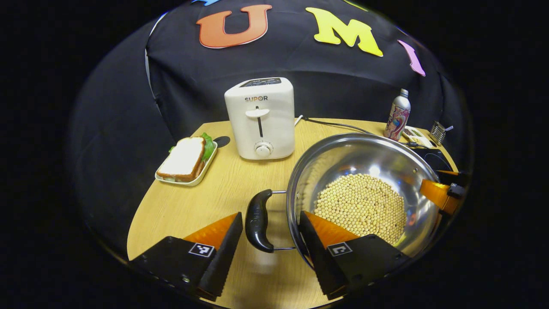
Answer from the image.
From the camera's point of view, which is nearer: the point at column 164, row 195 or the point at column 325, row 214?
A. the point at column 325, row 214 B. the point at column 164, row 195
A
How far into the scene is the point at column 186, row 168, counting from the camera?
A. 21.5cm B. 44.4cm C. 10.4cm D. 91.7cm
A
I want to know how far the point at column 241, row 167 is from the point at column 362, row 102.
A. 114.5cm B. 57.0cm
B
what is distance of the point at column 241, row 167 to the camera
A. 48.9cm B. 26.0cm C. 7.3cm D. 13.8cm
B
Depth of the point at column 362, row 102 from the viewer?
A. 45.9cm B. 96.9cm
A
How far is the point at column 342, row 170 from me, looking through this camera?
A. 21.1cm B. 37.6cm
A
dist the point at column 164, row 195 to the point at column 325, row 214?
A. 44.2cm B. 29.4cm
B
